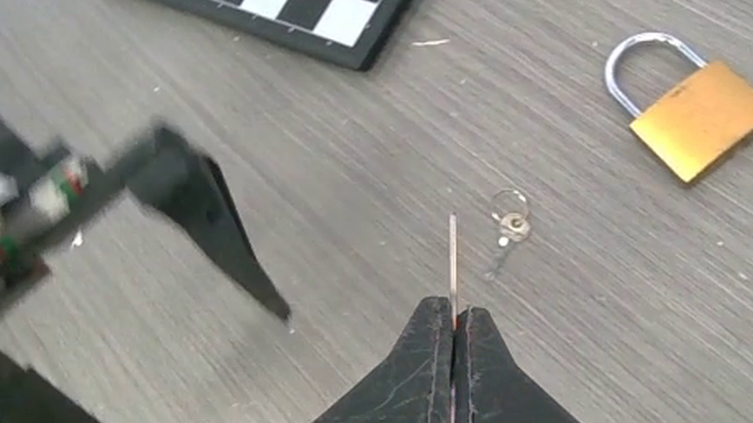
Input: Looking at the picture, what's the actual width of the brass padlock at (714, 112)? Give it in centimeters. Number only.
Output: 6.3
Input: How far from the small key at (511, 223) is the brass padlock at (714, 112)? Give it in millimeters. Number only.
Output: 133
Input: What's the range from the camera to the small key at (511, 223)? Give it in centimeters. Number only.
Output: 42.8
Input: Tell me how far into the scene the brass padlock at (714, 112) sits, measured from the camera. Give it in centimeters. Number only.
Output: 40.1
